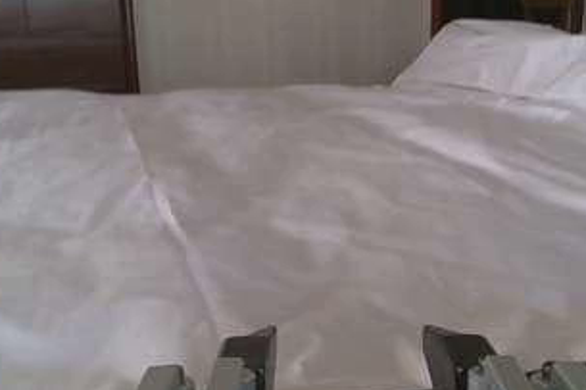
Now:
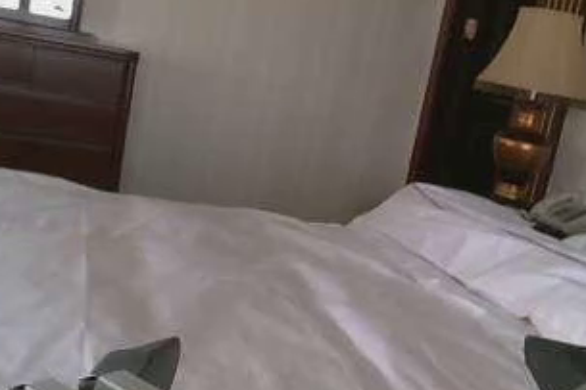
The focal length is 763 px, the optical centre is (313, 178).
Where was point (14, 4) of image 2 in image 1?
out of view
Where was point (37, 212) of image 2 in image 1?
[67, 112]
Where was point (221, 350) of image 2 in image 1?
[304, 178]
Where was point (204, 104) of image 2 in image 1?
[209, 23]
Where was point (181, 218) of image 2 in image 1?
[219, 95]
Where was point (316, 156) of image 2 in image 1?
[333, 53]
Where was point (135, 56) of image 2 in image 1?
out of view
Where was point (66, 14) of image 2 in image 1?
out of view
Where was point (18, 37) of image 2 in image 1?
out of view
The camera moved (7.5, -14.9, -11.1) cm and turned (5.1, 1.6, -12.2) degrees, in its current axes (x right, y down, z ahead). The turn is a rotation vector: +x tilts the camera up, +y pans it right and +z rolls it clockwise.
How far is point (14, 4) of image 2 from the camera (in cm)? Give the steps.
Same point in image 1: out of view, so can't triangulate
Depth by eye ≈ 330.0 cm
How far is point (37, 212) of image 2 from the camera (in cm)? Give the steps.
Same point in image 1: (67, 112)
Lens distortion: small
Without the rotation = (67, 112) rotated by (-5.1, -1.6, 12.2) degrees = (58, 126)
Shift in y = 126 − 212 = -86 px
Pixels from centre = 126 − 178 = -52 px
Depth = (focal length × move down − pixels from centre × move ahead) / shift = (763 × (-14.9) − (-52) × (-11.1)) / (-86) = (-11368.7 − 577.2) / (-86) = -11945.9 / (-86) = 138.9 cm
